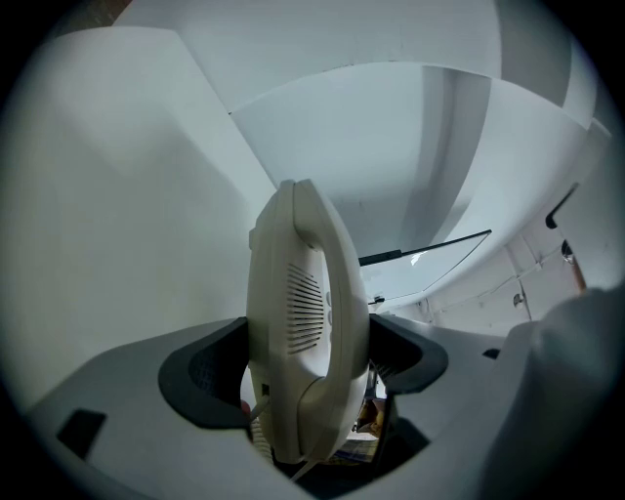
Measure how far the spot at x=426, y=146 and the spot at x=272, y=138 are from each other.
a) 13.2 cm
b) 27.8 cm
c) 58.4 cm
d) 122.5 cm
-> c) 58.4 cm
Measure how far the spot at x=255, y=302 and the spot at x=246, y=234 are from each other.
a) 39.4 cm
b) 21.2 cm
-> b) 21.2 cm
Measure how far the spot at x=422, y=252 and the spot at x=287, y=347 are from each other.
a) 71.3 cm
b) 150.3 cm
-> a) 71.3 cm
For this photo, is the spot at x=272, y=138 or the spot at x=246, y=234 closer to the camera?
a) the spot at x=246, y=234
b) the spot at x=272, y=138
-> a) the spot at x=246, y=234
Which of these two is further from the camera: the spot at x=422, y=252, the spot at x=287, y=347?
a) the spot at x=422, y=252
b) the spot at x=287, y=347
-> a) the spot at x=422, y=252
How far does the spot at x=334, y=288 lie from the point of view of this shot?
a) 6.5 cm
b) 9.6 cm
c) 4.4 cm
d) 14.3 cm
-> a) 6.5 cm
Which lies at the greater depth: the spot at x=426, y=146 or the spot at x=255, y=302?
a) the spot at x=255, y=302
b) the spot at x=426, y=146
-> b) the spot at x=426, y=146
